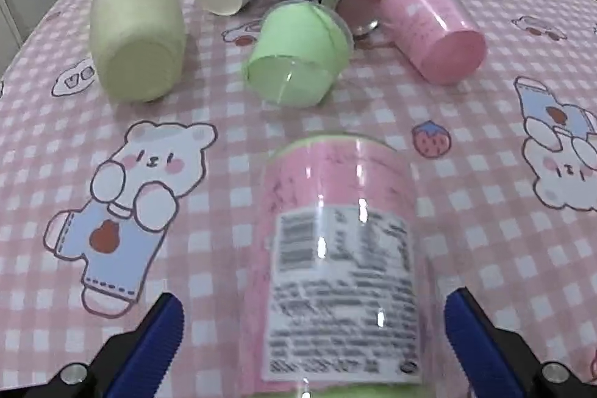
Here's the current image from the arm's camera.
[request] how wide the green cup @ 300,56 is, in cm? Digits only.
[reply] 5.7
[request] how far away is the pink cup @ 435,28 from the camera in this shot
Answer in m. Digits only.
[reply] 0.225
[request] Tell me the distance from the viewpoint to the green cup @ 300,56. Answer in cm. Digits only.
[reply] 20.4
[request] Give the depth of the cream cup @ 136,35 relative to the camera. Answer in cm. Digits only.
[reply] 20.4
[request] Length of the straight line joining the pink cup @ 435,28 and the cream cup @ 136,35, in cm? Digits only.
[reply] 19.5
